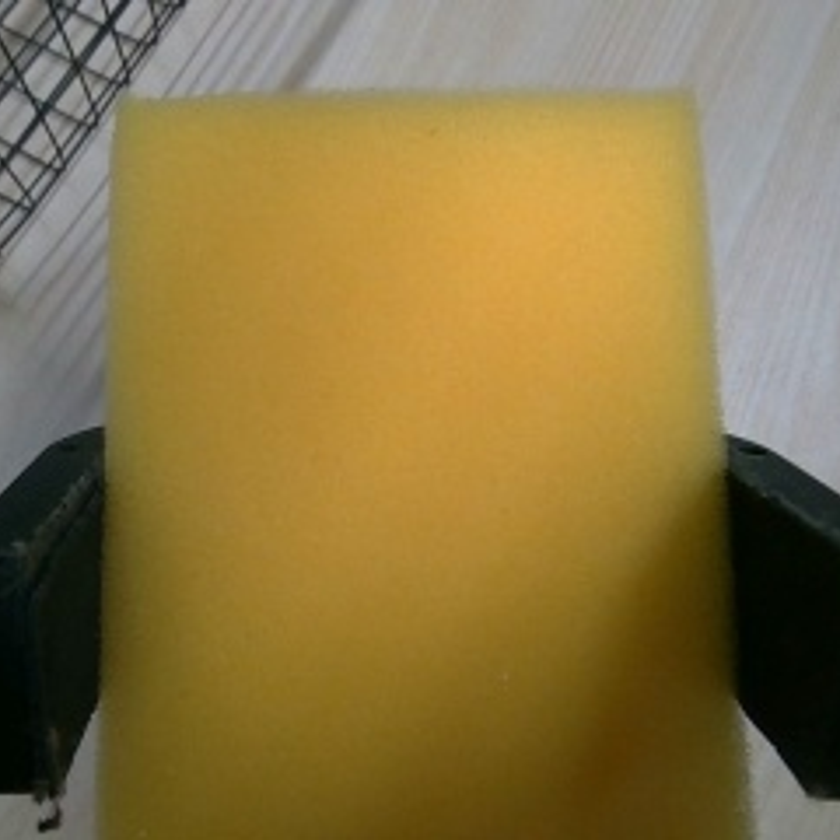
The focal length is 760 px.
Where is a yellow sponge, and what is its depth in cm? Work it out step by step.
Pixel: (414, 474)
Edges: (110, 467), (719, 467)
Span in the image = 719 − 110 = 609 px
True span ≈ 6.7 cm
Distance from the camera = focal length × true span ÷ span in the image = 760 × 6.7 ÷ 609 = 8.4 cm
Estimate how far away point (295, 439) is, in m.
0.081
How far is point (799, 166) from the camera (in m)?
0.191
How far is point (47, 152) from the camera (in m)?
0.180
